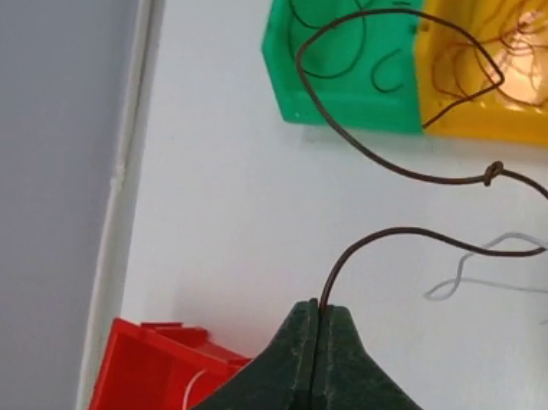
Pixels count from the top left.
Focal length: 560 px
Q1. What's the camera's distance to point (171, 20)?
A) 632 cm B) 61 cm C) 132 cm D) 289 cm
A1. B

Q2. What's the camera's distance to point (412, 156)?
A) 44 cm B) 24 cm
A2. A

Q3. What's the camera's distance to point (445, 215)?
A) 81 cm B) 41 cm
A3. B

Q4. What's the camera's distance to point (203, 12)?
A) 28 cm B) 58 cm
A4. B

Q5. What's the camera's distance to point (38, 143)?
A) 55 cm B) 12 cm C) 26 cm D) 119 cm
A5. A

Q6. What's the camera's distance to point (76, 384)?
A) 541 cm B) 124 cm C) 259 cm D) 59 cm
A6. D

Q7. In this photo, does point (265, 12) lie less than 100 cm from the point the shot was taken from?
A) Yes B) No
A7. A

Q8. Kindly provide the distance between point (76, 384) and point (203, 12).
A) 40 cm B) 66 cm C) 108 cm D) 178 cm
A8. A

